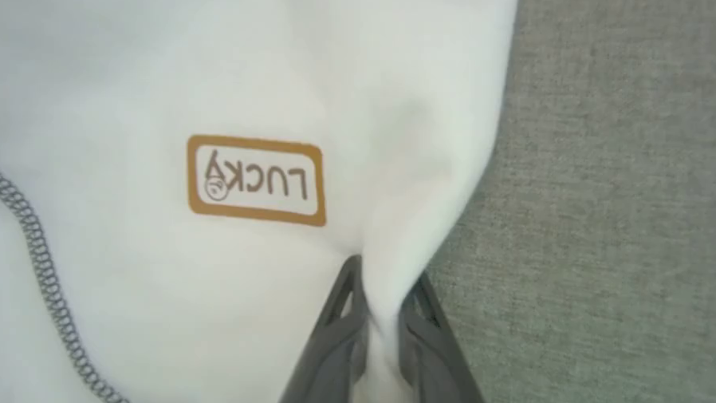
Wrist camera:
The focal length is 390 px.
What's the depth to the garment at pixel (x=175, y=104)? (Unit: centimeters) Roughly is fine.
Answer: About 12 cm.
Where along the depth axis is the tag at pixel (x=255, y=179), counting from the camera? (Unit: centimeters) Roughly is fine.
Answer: 11 cm from the camera.
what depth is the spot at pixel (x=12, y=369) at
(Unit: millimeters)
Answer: That's 118 mm.
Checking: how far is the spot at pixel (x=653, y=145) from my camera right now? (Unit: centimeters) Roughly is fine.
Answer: It's roughly 9 cm from the lens.
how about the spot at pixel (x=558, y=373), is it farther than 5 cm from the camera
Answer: Yes.
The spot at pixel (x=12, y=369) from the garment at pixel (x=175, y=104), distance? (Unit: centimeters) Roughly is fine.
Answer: Roughly 10 cm.
